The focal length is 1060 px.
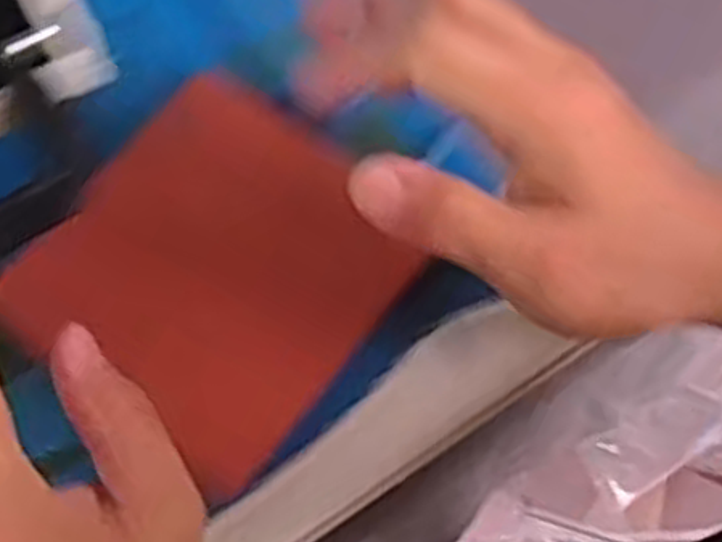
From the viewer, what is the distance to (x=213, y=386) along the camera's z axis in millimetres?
417

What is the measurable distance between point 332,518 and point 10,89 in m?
0.205

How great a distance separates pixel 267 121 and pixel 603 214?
16.6 centimetres

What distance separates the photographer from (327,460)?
16.46 inches

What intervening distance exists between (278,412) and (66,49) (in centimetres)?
15.9

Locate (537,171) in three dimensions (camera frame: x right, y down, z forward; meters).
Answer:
(0.050, -0.028, 0.300)

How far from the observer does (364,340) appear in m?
0.408

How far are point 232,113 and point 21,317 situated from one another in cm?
11.6

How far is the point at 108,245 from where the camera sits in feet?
1.391

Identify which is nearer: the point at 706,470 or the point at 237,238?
the point at 237,238

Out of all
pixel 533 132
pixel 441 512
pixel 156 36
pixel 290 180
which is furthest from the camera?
pixel 441 512

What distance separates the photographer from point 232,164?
41.4 centimetres

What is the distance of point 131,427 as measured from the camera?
296mm

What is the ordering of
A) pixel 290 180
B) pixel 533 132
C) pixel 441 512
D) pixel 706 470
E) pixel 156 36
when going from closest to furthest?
pixel 533 132 → pixel 290 180 → pixel 156 36 → pixel 441 512 → pixel 706 470

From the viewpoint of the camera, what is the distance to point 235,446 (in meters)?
0.411

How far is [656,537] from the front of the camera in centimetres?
133.2

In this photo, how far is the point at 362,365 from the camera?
0.411 meters

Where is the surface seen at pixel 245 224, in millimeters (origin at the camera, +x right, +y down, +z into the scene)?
(-45, -18, 416)

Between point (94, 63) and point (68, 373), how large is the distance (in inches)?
4.20

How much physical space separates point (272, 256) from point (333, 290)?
28 mm

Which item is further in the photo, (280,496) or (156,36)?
(156,36)

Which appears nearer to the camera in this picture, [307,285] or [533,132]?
[533,132]

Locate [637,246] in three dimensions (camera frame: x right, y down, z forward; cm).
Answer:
(7.9, -0.7, 30.2)
